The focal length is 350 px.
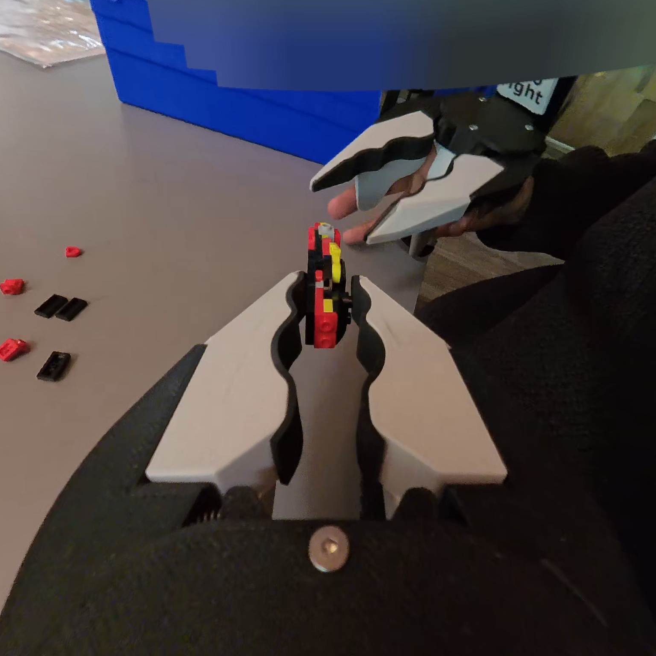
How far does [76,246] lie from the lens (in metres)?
0.243

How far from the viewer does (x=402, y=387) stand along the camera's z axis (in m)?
0.083

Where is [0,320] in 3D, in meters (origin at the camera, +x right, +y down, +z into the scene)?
(-0.184, -0.005, 0.199)

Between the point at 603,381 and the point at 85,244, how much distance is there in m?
0.322

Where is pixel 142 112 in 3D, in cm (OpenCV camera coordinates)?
(-20.3, -24.0, 37.5)

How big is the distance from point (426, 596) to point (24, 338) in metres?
0.237

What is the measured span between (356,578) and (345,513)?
149mm

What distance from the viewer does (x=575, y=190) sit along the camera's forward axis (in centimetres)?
27.2

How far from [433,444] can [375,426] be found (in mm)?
12

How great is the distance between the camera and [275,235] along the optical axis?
12.11 inches

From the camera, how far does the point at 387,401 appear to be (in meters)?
0.079

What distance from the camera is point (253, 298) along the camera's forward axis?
0.840ft

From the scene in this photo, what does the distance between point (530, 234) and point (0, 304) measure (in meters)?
0.389

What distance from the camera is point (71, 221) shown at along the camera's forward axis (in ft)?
0.840

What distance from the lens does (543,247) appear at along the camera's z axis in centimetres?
30.8

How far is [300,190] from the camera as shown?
0.362m

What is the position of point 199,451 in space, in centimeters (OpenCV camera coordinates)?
(-2.5, 2.4, 6.9)

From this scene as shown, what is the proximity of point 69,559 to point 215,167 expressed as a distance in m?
0.362
